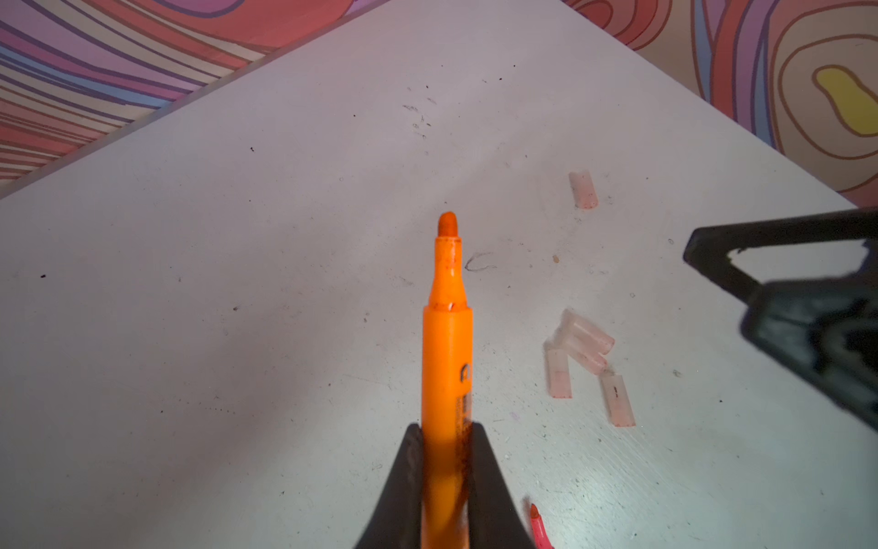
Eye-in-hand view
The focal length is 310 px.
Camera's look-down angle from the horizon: 68 degrees
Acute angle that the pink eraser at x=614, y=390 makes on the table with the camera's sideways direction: 83 degrees
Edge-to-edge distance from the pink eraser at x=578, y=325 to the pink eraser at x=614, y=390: 0.017 m
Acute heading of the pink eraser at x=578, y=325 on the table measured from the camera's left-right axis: 35 degrees
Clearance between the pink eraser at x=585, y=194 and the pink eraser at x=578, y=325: 0.107 m
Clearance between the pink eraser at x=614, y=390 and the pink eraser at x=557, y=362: 0.031 m
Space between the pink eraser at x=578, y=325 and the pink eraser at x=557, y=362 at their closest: 0.022 m
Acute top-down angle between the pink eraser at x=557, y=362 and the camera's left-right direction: 89 degrees
